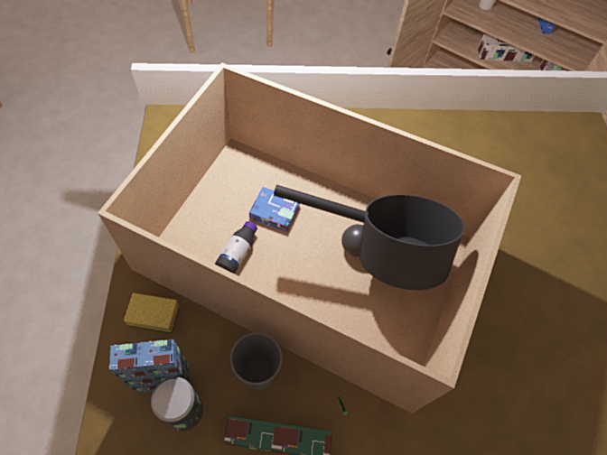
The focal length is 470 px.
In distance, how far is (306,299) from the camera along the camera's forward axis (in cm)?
93.6

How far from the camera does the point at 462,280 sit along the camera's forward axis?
88.6 centimetres

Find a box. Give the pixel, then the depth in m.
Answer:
(148, 364), 0.686 m

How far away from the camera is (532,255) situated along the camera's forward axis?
3.351 feet

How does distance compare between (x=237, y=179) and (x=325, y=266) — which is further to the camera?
(x=237, y=179)

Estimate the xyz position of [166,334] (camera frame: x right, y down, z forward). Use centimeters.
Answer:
(-26.0, 20.3, 88.5)

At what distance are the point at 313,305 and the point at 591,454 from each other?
0.53 metres

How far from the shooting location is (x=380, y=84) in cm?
113.7

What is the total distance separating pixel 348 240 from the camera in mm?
946

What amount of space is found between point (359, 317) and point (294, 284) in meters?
0.14

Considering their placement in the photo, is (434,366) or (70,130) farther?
(70,130)

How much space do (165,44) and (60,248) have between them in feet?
3.82

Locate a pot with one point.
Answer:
(403, 226)

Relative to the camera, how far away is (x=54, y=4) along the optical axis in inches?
94.96

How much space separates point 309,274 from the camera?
0.96m

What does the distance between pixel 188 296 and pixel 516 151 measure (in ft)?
2.73

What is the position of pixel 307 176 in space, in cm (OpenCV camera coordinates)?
(0.8, -11.6, 108.4)

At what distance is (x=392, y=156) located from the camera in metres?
0.93

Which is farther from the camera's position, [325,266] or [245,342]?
[325,266]
